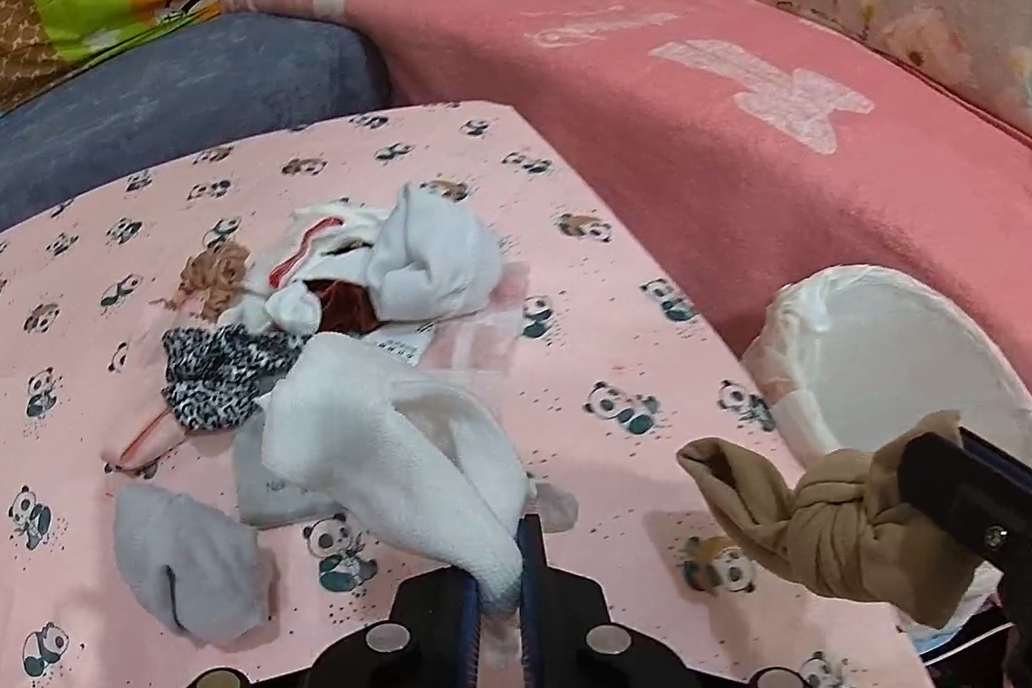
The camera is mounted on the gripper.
the white cloth at (404, 448) aperture needed: 0.03 metres
depth of the pale grey cloth at (194, 566): 0.16 metres
deeper of the white cloth at (404, 448) and the blue cushion at (244, 74): the blue cushion
